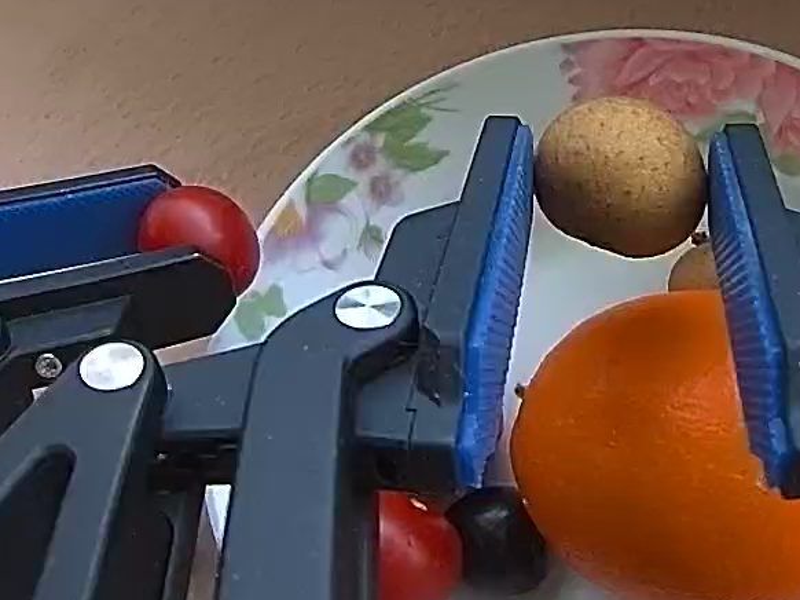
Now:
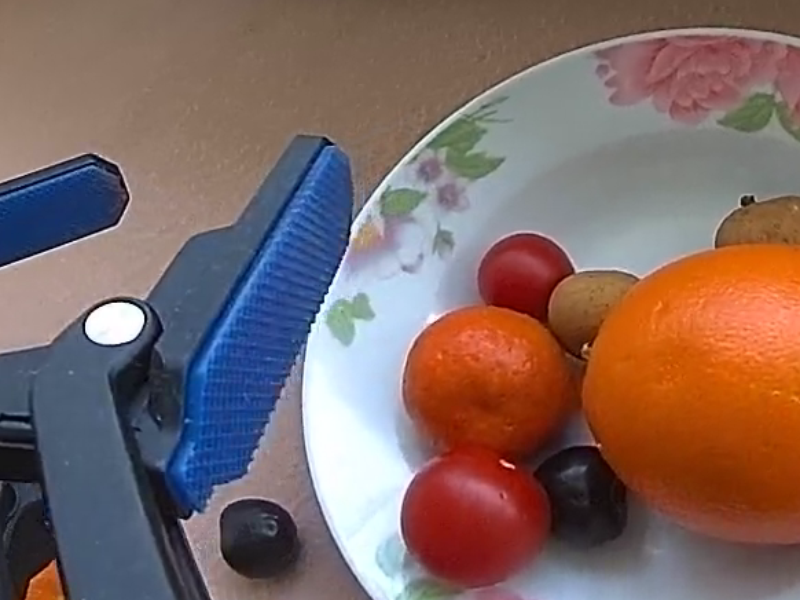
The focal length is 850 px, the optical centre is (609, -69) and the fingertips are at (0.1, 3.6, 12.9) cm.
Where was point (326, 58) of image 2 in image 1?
[272, 16]
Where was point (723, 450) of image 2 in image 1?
[667, 529]
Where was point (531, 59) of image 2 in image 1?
[490, 44]
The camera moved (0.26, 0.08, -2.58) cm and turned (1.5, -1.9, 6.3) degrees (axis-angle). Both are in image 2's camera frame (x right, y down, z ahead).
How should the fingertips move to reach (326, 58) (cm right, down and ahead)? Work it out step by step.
In image 1: (272, 16)
Lens distortion: too large to triangulate
Depth by eye ≈ 30.7 cm
Right of the camera ≈ -10.7 cm
Down from the camera ≈ 4.8 cm
Offset = (right, down, depth) - fingertips = (-10.7, 4.8, 30.7) - (0.1, 3.6, 12.9) = (-10.8, 1.2, 17.8) cm
Between the fingers? no
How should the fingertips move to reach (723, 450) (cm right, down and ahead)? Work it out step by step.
In image 1: (667, 529)
Lens distortion: too large to triangulate
Depth by eye ≈ 12.9 cm
Right of the camera ≈ 2.0 cm
Down from the camera ≈ 9.2 cm
Offset = (right, down, depth) - fingertips = (2.0, 9.2, 12.9) - (0.1, 3.6, 12.9) = (1.9, 5.6, 0.0) cm
Between the fingers? no
